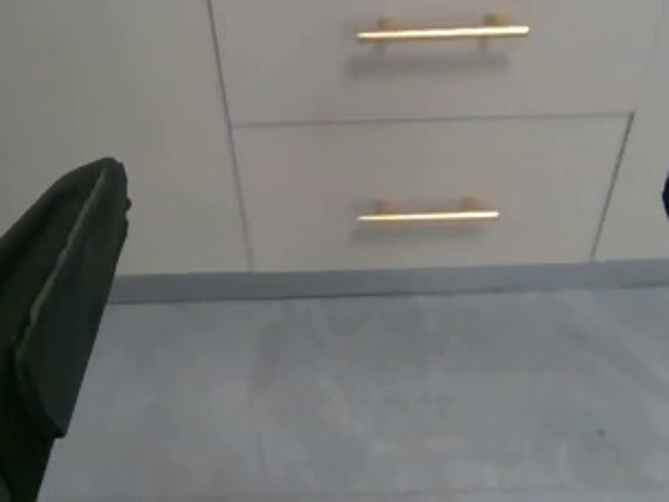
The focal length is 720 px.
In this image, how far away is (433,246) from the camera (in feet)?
2.808

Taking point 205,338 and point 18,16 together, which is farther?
point 205,338

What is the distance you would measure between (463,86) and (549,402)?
0.369 meters

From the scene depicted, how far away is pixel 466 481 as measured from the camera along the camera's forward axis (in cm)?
75.8

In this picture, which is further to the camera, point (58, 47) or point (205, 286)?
point (205, 286)

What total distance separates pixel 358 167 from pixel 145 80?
23.3cm

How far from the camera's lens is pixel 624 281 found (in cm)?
92.0

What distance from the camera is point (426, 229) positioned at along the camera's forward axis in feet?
2.720

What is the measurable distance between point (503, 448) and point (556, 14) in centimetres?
44.9

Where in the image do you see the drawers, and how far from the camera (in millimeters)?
(444, 3), 617 millimeters

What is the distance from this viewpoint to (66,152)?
73.6cm

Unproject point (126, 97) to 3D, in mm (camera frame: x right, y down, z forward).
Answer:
(-202, -149, 685)

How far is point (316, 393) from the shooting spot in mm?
834

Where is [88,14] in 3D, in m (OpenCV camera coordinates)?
(-0.217, -0.210, 0.619)

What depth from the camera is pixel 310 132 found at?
719mm

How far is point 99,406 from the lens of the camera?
85.0 centimetres

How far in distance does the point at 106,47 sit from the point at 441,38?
0.307 meters
